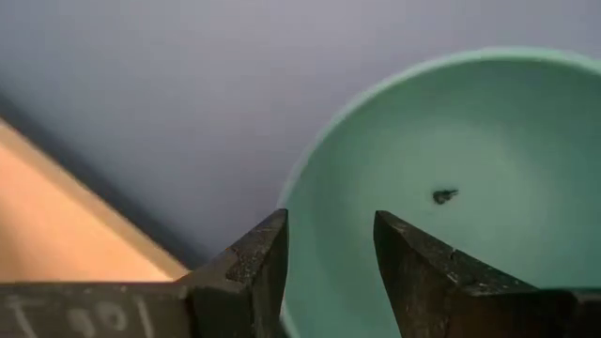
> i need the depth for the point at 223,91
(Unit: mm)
169
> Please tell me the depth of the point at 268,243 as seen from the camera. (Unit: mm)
76
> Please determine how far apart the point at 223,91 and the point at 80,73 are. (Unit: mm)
82
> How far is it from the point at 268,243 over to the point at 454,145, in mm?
134
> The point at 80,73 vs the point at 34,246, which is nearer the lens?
point at 34,246
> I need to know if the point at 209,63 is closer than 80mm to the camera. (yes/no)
no
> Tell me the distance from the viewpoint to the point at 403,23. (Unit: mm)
162
